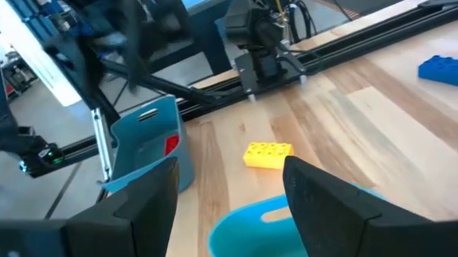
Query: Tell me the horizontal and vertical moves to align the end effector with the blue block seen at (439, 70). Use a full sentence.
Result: You point straight at the blue block seen at (439, 70) after moving 31.6 cm right and 0.3 cm up.
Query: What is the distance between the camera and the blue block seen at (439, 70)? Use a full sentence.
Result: The camera is separated from the blue block seen at (439, 70) by 35.9 cm.
